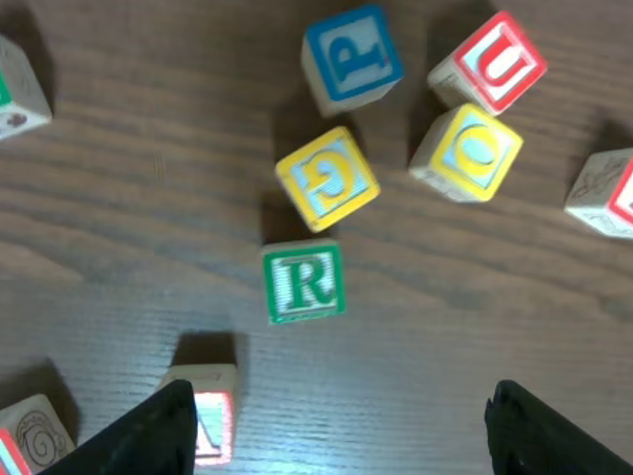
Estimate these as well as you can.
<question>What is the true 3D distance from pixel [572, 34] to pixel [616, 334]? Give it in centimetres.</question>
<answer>14.8 cm.</answer>
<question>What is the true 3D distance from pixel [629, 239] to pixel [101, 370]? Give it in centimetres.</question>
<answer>25.5 cm.</answer>
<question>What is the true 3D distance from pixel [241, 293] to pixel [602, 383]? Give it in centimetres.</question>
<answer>18.5 cm.</answer>
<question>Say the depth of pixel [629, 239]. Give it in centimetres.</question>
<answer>22.1 cm.</answer>
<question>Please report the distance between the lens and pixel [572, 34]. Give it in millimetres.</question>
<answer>210 mm.</answer>
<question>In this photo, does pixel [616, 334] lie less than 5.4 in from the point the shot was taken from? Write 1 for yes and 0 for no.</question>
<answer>0</answer>
